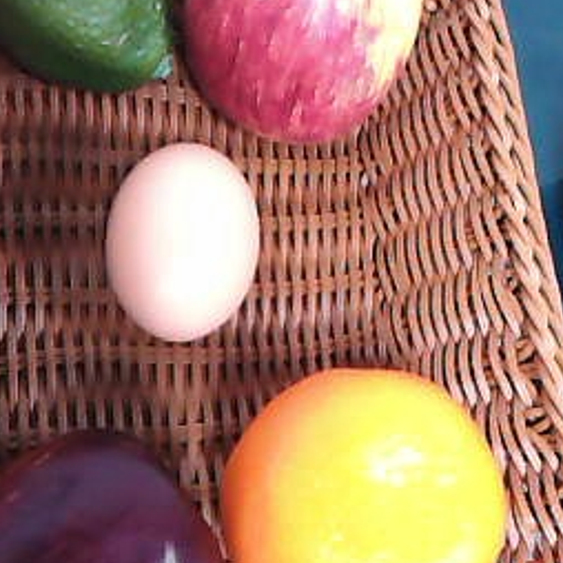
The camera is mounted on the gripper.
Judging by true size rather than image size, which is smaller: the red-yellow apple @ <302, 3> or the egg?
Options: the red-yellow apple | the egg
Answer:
the egg
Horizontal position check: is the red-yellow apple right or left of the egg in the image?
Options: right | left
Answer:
right
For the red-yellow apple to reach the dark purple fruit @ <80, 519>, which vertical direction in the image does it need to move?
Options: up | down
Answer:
down
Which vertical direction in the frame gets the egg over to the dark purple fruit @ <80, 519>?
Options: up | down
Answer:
down
